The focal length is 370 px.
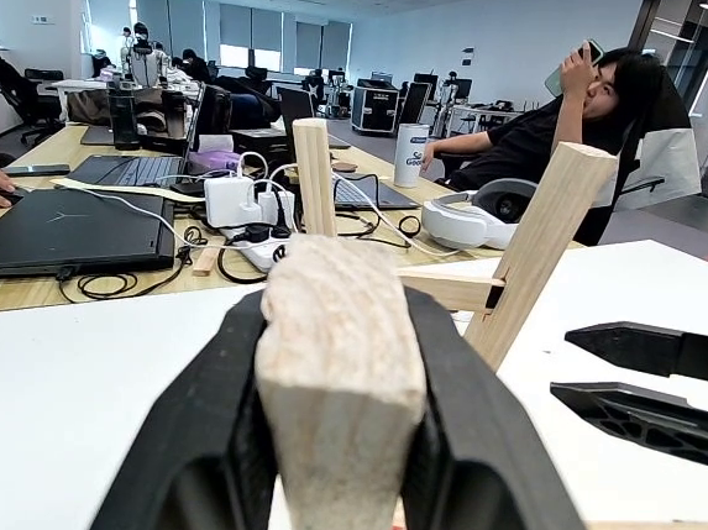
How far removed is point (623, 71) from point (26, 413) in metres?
1.62

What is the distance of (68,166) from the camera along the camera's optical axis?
937 mm

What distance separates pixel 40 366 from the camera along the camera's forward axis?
34.0 cm

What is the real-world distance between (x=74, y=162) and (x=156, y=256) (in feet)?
2.34

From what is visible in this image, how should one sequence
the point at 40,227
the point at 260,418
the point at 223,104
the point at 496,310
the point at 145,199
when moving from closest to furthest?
the point at 260,418
the point at 496,310
the point at 40,227
the point at 145,199
the point at 223,104

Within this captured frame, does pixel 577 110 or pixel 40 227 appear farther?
pixel 577 110

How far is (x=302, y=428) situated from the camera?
0.193ft

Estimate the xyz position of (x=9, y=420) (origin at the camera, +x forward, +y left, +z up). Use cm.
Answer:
(28.4, 27.8, -12.6)

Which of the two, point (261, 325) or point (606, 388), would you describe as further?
point (606, 388)

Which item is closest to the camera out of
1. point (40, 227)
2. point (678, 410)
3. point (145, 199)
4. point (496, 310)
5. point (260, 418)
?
point (260, 418)

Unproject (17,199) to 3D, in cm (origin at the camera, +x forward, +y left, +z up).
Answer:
(68.4, 63.1, 12.2)

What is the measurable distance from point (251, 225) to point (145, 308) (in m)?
0.21

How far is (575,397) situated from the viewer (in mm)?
184

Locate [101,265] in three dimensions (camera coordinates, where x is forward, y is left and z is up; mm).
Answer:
(503, 346, 0)

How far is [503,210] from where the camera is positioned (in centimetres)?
82.2

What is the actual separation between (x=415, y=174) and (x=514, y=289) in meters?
0.90

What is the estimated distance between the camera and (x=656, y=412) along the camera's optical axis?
17.0 cm

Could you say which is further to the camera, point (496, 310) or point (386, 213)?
point (386, 213)

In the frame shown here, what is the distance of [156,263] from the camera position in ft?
1.73

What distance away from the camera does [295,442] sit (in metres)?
0.06

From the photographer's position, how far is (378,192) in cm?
99.3

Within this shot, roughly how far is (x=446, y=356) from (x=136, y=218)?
705mm

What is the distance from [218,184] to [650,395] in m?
0.56
